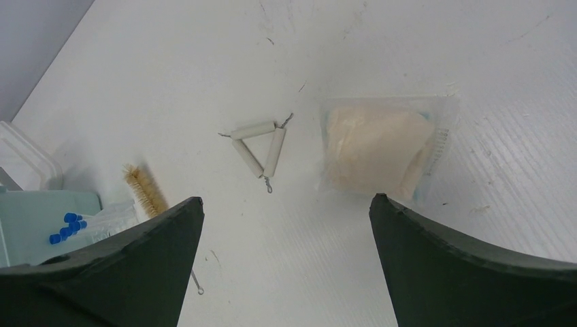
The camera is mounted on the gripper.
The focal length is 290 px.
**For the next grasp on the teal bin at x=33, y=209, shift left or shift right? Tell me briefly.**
That's left.

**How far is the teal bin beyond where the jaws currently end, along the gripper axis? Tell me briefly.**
Roughly 123 millimetres ahead of the tips.

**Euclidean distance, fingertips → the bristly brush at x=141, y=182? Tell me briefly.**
About 335 millimetres.

